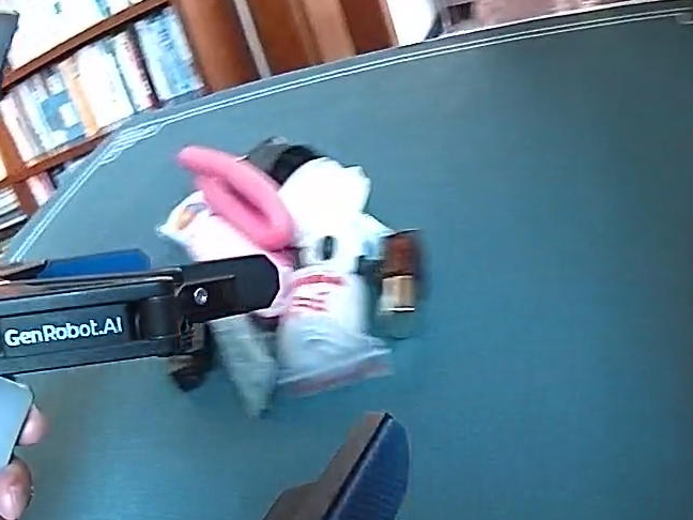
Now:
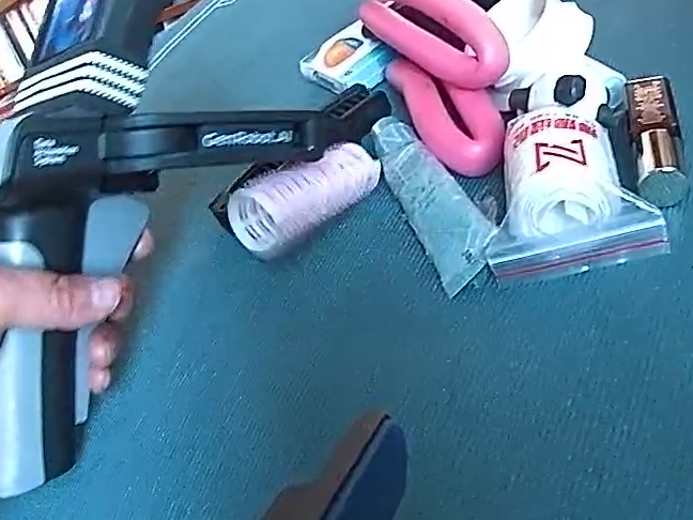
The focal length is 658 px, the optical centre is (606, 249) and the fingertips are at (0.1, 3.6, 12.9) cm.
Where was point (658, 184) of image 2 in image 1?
[391, 323]
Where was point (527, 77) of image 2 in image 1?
[307, 237]
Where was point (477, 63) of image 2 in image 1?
[270, 230]
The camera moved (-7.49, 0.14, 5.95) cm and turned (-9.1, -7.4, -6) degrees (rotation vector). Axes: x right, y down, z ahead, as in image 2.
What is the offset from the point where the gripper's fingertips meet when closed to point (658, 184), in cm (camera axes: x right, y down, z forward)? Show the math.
Match in image 1: (391, 323)
Lens distortion: small
Corrected for the turn = (391, 323) rotated by (9.1, 7.4, 6) degrees = (481, 200)
Disparity in x = 481 - 658 = -177 px
Pixels from centre = 481 - 606 = -125 px
Depth = (focal length * move right - pixels from centre * move ahead) / disparity = (658 * (-7.49) - (-125) * 5.95) / (-177) = (-4928.42 - (-743.75)) / (-177) = -4184.67 / (-177) = 23.6 cm
Right of the camera = (x - centre x) * depth / focal length = (658 - 606) * 23.6 / 658 = 1.9 cm
Down from the camera = (y - centre y) * depth / focal length = (184 - 249) * 23.6 / 658 = -2.3 cm
Offset = (right, down, depth) - fingertips = (1.9, -2.3, 23.6) - (0.1, 3.6, 12.9) = (1.8, -5.9, 10.7) cm
If I closed now, would that point be between the fingertips? no
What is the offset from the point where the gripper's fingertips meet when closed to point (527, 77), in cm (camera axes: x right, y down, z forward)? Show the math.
Match in image 1: (307, 237)
Lens distortion: too large to triangulate
Estimated depth ≈ 27.9 cm
Right of the camera ≈ -3.4 cm
Down from the camera ≈ -7.5 cm
Offset = (right, down, depth) - fingertips = (-3.4, -7.5, 27.9) - (0.1, 3.6, 12.9) = (-3.5, -11.1, 15.0) cm
If I closed now, would that point be between the fingertips? no
